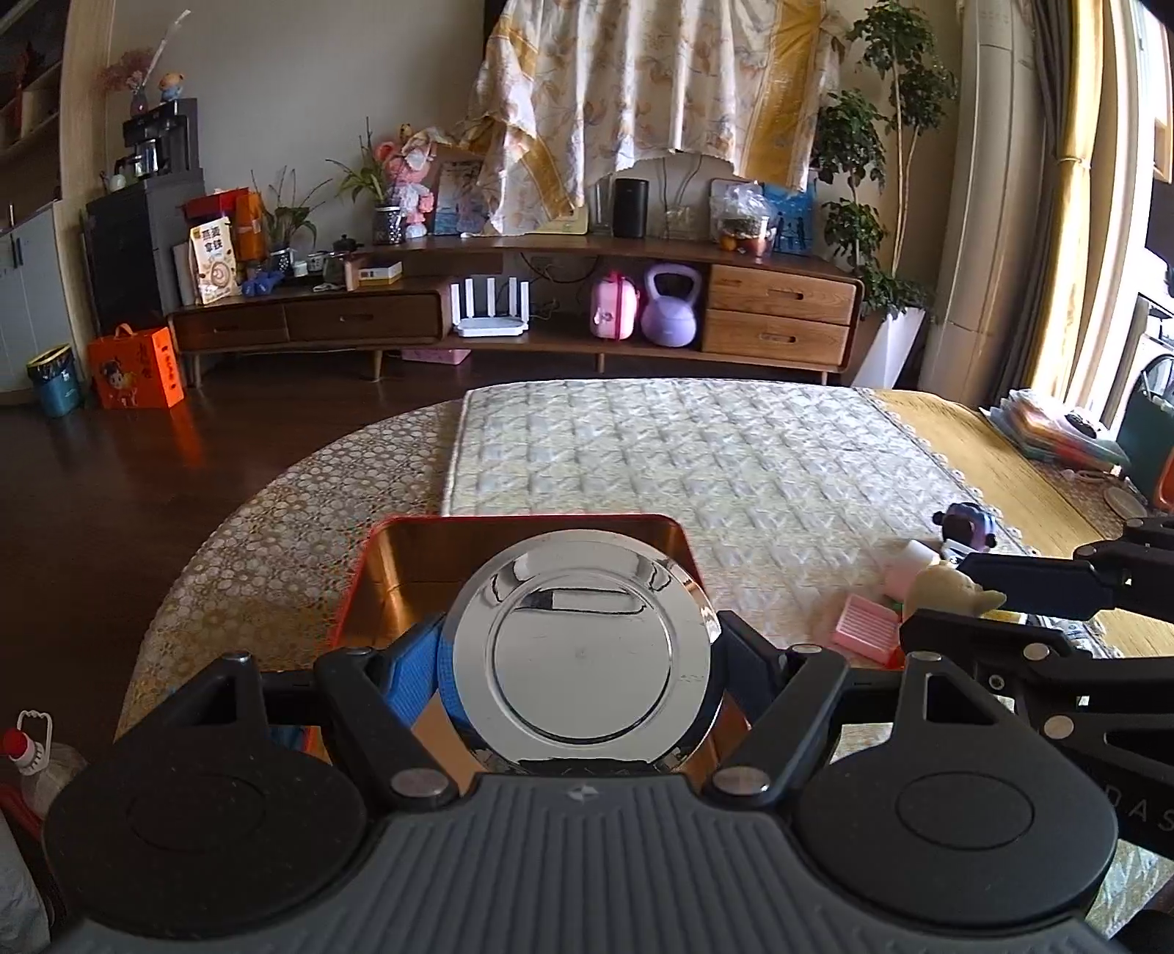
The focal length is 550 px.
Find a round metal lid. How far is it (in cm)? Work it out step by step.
Position in the image: (580, 637)
Edges: (452, 647), (709, 645)
Apparent size = √((709 - 452)² + (647 - 645)²) = 257 px
Real size ≈ 6.2 cm
Depth = focal length × real size / apparent size = 550 × 6.2 / 257 = 13.3 cm
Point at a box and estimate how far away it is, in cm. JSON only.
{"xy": [132, 365], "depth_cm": 156.0}
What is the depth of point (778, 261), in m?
1.594
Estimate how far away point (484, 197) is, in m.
1.626
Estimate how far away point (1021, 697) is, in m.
0.088
